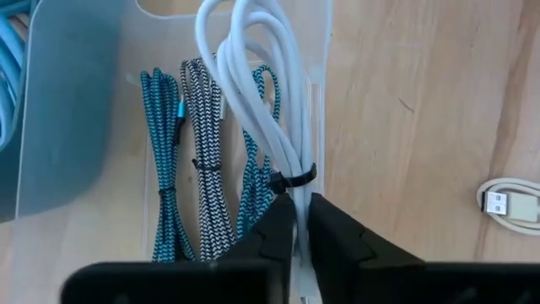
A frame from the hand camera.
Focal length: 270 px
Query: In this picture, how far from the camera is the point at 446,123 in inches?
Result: 6.8
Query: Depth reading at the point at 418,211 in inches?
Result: 6.8
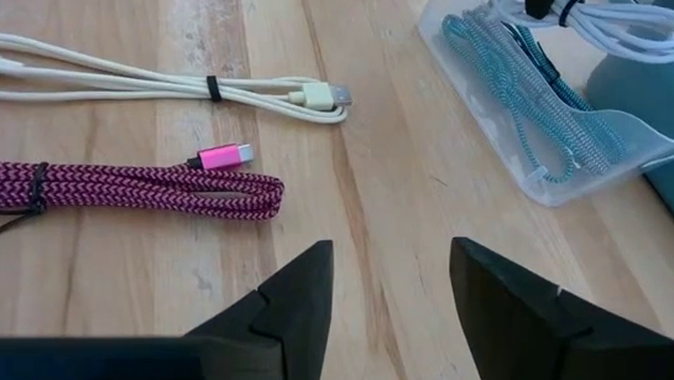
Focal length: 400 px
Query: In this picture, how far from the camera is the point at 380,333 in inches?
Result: 6.7
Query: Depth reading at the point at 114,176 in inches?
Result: 6.0
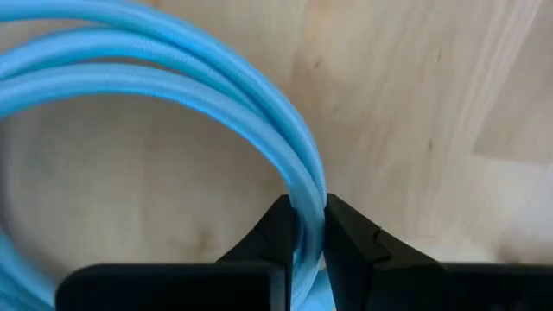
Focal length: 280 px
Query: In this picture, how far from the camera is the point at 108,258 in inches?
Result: 4.7
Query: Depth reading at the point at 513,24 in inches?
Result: 4.6
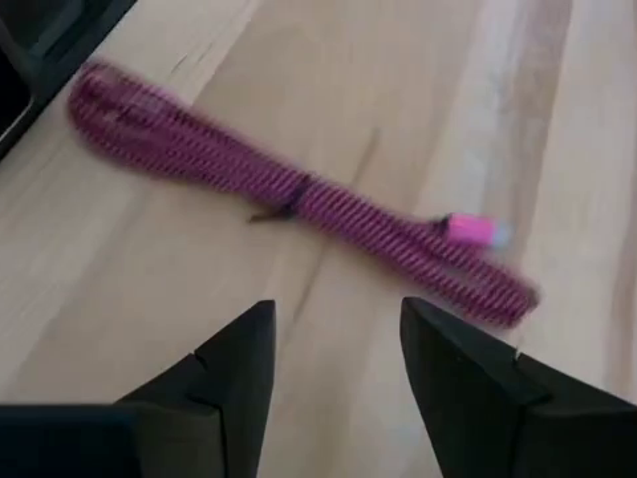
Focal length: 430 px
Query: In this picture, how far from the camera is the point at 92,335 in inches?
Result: 4.9
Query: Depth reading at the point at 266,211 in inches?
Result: 6.0
